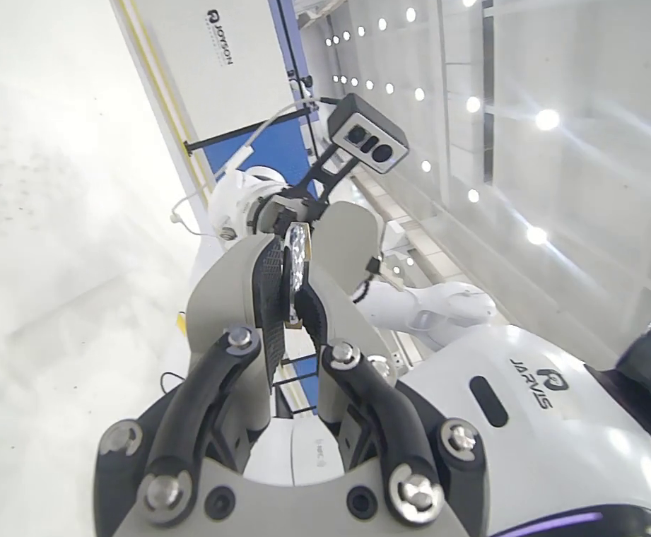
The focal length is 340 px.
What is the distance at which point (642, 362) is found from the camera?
0.455m

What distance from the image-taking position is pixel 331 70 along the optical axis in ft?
23.445

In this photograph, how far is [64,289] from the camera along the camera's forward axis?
285 millimetres

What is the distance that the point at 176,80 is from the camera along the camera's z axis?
8.496 feet

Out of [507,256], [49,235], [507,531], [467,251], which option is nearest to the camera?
[49,235]

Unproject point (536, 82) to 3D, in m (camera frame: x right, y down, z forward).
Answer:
(2.544, -2.237, 4.102)

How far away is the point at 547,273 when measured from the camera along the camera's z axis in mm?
5027

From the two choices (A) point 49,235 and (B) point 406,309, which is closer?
(A) point 49,235

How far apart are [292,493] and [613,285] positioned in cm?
540.0

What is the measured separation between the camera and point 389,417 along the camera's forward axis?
0.074 metres

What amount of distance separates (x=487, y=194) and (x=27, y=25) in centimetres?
599.2

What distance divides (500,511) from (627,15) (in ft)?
14.913

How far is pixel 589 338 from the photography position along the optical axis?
15.390 feet

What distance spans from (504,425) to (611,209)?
4.664 metres

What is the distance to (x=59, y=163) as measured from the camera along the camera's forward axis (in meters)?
0.311

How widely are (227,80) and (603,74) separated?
3.735 meters

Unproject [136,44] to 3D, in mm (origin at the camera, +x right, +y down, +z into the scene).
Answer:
(-1389, -1655, 2314)

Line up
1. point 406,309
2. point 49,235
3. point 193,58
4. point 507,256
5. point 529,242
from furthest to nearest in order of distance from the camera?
point 507,256
point 529,242
point 193,58
point 406,309
point 49,235

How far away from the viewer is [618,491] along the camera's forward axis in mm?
342

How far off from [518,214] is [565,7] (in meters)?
2.558

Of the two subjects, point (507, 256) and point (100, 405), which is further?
point (507, 256)

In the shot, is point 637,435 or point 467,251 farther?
point 467,251

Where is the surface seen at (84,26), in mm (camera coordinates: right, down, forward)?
(-328, -332, 416)
